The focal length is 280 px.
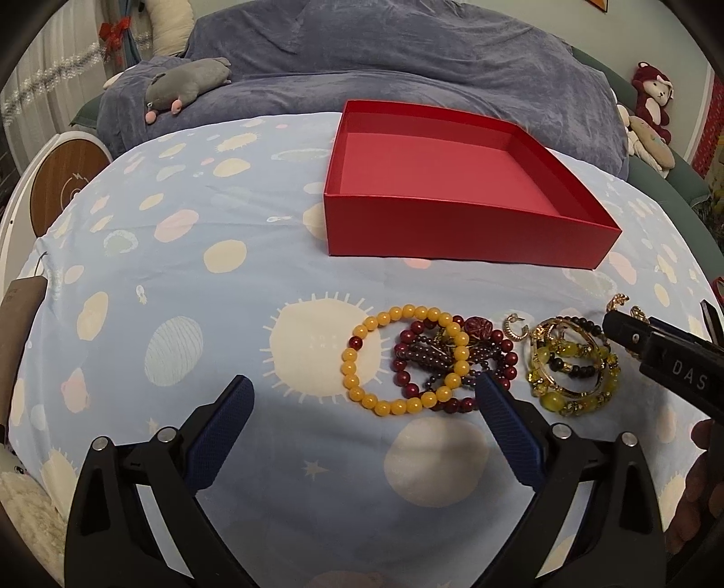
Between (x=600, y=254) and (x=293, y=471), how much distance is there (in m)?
0.271

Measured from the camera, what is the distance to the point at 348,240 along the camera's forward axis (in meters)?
0.174

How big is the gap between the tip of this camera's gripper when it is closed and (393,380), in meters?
0.019

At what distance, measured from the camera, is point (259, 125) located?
0.365m

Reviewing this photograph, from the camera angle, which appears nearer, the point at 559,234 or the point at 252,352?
the point at 252,352

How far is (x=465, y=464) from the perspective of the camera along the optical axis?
10.9cm

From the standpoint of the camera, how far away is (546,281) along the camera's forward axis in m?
0.180

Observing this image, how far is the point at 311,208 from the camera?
0.220m

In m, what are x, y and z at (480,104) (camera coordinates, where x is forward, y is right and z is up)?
(0.704, 0.391, 0.627)

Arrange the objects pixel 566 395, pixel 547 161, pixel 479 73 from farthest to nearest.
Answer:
pixel 479 73
pixel 547 161
pixel 566 395

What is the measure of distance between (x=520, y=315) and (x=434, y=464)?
0.109m

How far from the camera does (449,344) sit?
5.59 inches

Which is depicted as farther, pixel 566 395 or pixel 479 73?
pixel 479 73

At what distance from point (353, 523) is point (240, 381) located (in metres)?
0.081

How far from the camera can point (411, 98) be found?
69.2 centimetres

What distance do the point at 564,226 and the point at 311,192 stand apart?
20.8 cm

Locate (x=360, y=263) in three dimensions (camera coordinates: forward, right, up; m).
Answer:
(0.183, -0.001, 0.020)

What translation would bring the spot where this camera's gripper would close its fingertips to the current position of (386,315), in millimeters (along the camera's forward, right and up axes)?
(21, 13, 23)

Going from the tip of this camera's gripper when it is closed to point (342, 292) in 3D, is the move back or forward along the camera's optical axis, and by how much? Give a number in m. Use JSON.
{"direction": "forward", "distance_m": 0.037}

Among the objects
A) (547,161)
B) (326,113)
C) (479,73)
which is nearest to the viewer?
(547,161)

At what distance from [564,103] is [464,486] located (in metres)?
1.373

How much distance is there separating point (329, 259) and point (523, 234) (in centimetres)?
13.5

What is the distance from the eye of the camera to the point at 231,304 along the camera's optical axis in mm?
160

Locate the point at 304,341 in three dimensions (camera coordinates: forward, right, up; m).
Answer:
(0.148, -0.031, -0.026)

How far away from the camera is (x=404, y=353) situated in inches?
5.12

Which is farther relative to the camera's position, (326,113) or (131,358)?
(326,113)

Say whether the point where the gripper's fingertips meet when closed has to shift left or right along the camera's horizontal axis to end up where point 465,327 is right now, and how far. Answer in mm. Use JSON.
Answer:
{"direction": "right", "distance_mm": 56}
